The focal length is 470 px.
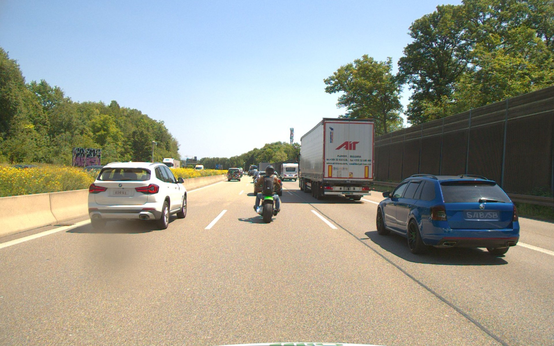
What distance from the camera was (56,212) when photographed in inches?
517

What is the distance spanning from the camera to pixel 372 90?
246 ft

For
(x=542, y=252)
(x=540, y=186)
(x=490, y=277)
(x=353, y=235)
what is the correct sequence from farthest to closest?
1. (x=540, y=186)
2. (x=353, y=235)
3. (x=542, y=252)
4. (x=490, y=277)

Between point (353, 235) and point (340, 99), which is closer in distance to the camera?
point (353, 235)

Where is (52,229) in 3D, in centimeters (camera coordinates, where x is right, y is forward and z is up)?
(-583, 1188, -143)

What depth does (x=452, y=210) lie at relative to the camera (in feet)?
25.8

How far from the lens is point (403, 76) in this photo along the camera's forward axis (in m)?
72.5

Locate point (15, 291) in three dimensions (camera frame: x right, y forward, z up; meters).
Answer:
(-3.31, 5.80, -1.44)

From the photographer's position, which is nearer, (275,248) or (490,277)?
(490,277)

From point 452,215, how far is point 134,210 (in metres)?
6.73

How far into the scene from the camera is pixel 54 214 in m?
12.9

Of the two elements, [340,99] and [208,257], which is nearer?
[208,257]

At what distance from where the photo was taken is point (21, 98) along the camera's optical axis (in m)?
63.2

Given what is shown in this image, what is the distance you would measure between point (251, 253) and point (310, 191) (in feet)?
81.8

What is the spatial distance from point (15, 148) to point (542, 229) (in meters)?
63.5

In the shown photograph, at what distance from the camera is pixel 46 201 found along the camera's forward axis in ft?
41.5

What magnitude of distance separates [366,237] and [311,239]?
4.61 feet

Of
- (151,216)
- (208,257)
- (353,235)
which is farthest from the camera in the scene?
(353,235)

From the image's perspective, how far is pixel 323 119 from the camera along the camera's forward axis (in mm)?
22769

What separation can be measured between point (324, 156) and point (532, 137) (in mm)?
9257

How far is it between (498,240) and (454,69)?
70496 mm

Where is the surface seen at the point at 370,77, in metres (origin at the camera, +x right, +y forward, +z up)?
(14.58, 76.58, 14.60)

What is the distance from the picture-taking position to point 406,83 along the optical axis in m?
73.2
